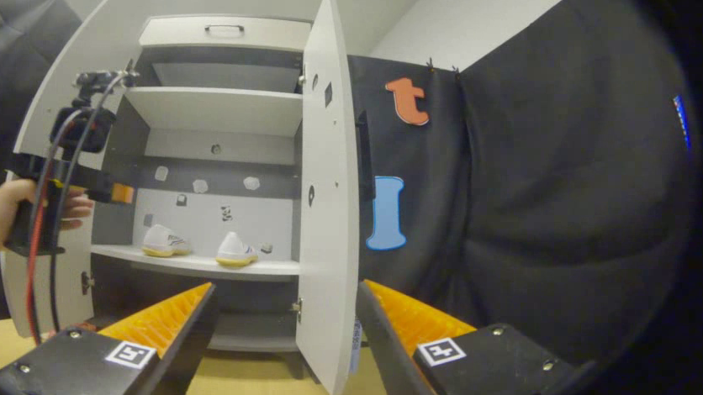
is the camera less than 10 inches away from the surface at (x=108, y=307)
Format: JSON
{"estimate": false}
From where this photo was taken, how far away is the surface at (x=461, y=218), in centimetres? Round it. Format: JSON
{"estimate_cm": 116}
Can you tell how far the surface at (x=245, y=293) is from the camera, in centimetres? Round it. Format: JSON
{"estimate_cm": 71}
